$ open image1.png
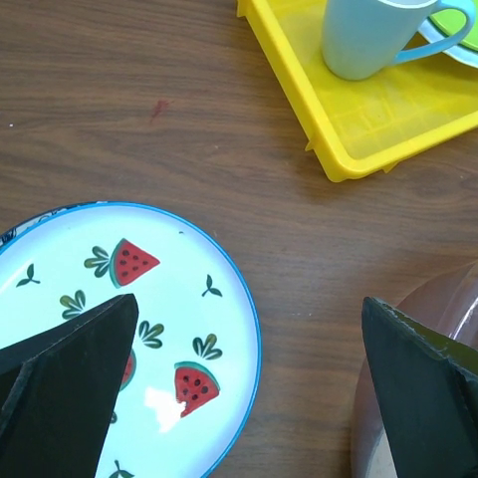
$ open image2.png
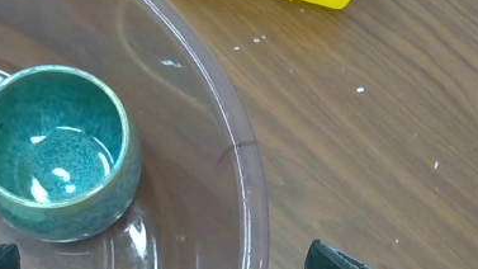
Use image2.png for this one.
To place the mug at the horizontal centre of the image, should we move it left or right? right
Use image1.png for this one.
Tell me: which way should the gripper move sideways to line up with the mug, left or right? right
